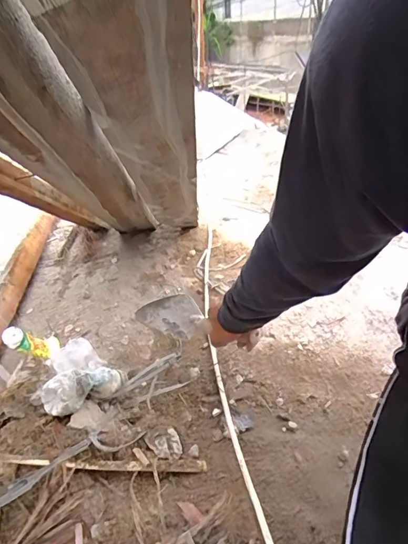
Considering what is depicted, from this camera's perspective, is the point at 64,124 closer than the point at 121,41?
No

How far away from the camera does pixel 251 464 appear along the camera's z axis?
2.023 ft

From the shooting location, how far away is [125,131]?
0.514 m

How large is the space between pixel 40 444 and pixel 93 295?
0.451 meters

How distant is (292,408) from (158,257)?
0.571 meters

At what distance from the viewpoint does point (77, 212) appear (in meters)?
1.012

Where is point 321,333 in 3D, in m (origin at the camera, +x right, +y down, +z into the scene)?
(0.240, 0.126, 0.864)

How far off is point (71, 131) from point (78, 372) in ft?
1.115

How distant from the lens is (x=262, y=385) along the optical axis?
0.744 metres

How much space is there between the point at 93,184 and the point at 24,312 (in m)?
0.397

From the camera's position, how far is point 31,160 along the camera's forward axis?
0.578 metres

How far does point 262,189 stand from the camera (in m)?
1.601

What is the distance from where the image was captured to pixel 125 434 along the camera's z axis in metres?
0.623

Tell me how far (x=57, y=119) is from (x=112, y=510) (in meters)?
0.487

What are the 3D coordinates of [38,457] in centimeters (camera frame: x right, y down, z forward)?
(-22.1, 24.8, 56.5)

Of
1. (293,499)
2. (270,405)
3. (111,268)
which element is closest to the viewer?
(293,499)

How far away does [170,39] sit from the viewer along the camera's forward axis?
1.106ft

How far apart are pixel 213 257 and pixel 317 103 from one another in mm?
920

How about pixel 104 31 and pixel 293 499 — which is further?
pixel 293 499

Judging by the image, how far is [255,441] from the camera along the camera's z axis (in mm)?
650

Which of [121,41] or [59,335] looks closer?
[121,41]

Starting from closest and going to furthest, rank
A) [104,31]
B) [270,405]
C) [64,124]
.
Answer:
[104,31] < [64,124] < [270,405]

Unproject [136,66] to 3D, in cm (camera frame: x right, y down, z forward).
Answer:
(-5.9, -18.0, 37.1)
